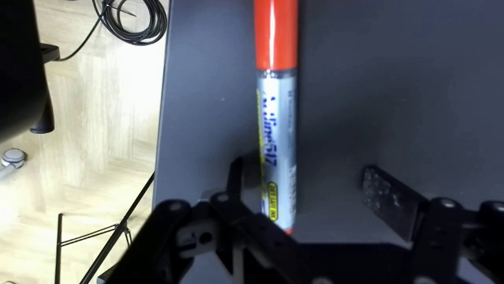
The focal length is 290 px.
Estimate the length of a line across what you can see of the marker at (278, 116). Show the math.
Real size ≈ 1.8 cm
Edge pixels: (258, 116), (295, 116)
Size in pixels = 295 - 258 = 37 px
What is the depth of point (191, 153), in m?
0.164
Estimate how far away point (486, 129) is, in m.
0.146
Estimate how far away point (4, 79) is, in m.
0.098
